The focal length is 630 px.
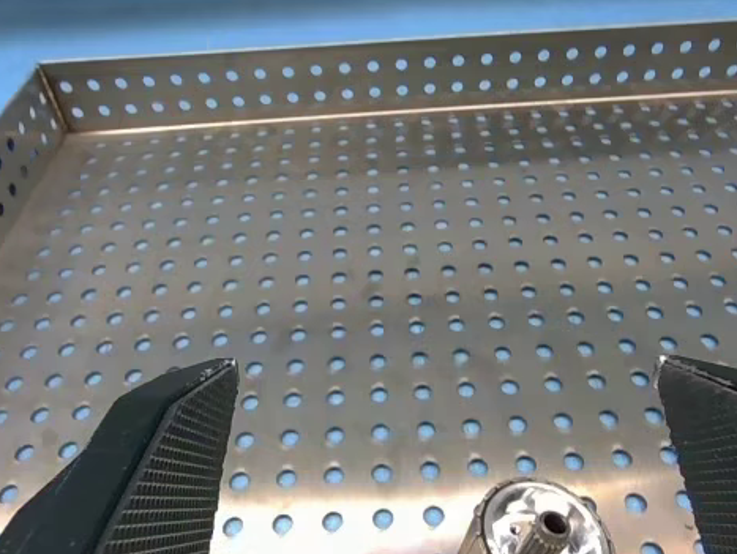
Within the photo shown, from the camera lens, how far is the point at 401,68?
0.365 meters

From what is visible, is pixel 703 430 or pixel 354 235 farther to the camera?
pixel 354 235

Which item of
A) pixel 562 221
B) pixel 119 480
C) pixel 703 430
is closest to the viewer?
pixel 119 480

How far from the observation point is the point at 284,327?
0.262 m

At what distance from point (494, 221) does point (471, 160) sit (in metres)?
0.052

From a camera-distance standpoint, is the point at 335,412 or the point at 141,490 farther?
the point at 335,412

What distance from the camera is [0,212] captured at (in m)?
0.312

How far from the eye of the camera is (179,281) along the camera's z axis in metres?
0.286

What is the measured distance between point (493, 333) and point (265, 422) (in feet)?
0.316

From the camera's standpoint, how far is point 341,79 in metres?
0.365

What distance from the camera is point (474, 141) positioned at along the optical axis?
35.4 centimetres

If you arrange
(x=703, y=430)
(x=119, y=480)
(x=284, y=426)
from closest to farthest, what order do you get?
(x=119, y=480)
(x=703, y=430)
(x=284, y=426)

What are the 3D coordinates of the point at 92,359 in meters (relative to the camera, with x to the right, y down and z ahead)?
(-0.114, 0.034, 0.255)

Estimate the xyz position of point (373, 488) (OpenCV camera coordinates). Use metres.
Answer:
(0.002, 0.071, 0.206)

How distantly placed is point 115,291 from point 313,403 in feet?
0.375

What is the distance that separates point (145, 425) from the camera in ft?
0.239

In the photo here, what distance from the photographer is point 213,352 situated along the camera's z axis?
254 mm

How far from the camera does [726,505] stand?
3.25 inches

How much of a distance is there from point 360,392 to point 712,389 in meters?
0.159

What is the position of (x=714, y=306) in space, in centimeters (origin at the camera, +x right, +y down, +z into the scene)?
(14.4, 1.3, 25.7)

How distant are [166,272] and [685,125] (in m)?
0.293

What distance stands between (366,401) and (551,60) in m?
0.239

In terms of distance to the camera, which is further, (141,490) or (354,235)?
(354,235)
